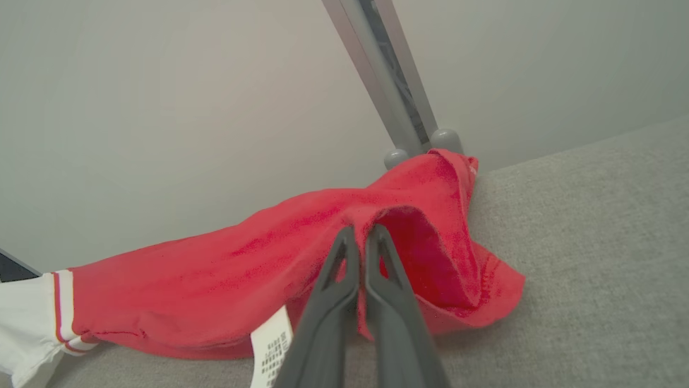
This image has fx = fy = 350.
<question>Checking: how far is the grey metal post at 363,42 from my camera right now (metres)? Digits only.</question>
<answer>0.418</answer>
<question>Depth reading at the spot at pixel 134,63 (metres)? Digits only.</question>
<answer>0.493</answer>
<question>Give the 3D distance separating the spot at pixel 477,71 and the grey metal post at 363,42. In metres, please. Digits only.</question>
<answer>0.142</answer>
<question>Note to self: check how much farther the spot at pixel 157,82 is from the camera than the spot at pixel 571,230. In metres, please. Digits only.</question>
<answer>0.331</answer>
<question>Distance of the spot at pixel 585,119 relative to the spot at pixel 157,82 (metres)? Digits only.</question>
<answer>0.580</answer>
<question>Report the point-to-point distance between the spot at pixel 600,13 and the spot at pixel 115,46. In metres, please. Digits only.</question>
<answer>0.589</answer>
